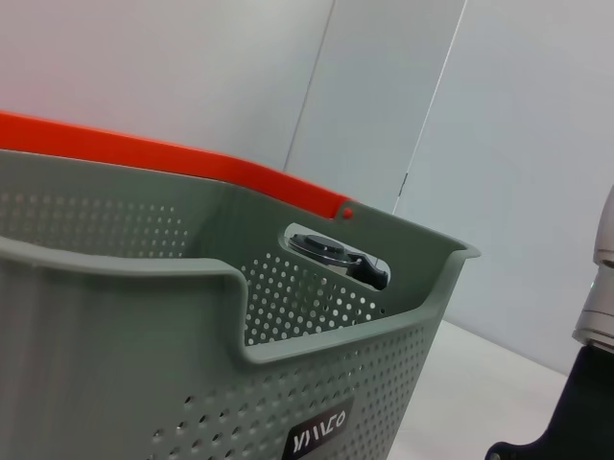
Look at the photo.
| the bin wall at [145, 335] range from camera | 177 mm |
| distance from camera to the spot at pixel [21, 138] | 384 mm |
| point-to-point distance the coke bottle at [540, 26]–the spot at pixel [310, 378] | coke bottle not found |
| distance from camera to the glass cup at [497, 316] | no glass cup in view |
